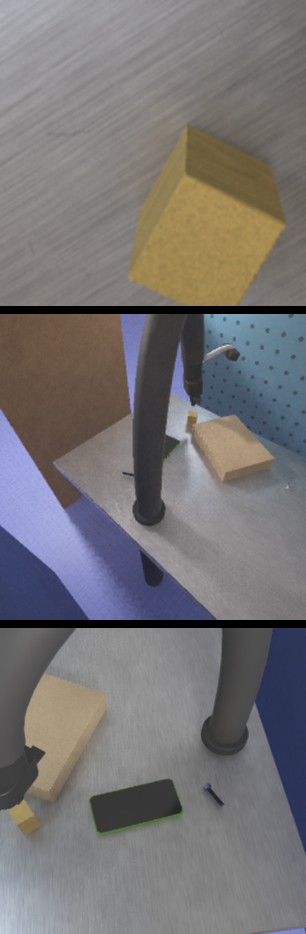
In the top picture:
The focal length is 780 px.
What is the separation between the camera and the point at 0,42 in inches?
9.61

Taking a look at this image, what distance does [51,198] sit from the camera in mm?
259

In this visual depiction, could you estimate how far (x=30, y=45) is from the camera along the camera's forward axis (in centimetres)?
24.4

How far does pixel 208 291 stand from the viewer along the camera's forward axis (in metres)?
0.214
